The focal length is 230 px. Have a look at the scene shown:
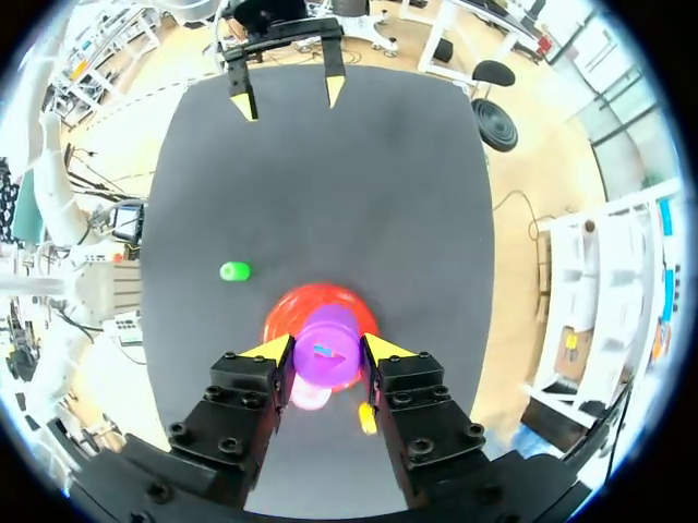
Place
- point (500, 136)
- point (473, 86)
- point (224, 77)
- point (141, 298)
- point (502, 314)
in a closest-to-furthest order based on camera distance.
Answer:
point (141, 298) < point (224, 77) < point (500, 136) < point (502, 314) < point (473, 86)

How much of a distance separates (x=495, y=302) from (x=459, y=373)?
103.6cm

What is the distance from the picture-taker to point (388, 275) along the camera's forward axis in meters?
0.341

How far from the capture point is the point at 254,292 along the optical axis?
34.3cm

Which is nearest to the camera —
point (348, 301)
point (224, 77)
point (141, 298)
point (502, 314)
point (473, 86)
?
point (348, 301)

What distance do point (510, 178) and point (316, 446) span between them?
1.680 m

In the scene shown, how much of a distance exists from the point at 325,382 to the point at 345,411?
1.058ft

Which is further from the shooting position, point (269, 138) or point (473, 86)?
point (473, 86)

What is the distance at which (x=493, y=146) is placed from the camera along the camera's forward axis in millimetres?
797

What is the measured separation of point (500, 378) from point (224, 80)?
1888 mm

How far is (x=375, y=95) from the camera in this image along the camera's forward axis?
36.4 cm

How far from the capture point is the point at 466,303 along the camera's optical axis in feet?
1.091

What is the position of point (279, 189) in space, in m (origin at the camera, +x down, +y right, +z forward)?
(-0.106, -0.090, 0.354)

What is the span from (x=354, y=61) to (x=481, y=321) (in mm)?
1744

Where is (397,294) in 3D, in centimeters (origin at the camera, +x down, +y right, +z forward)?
(6.1, 9.3, 33.8)

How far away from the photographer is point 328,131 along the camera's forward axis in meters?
0.359

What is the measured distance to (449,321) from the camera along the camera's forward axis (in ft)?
1.089

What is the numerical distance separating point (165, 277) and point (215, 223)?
0.152m

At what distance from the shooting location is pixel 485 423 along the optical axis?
1000 mm

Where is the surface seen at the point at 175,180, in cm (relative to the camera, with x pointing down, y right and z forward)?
(-14.9, -32.1, 36.1)

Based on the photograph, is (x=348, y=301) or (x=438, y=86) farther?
(x=438, y=86)

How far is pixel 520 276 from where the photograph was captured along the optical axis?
1.082m
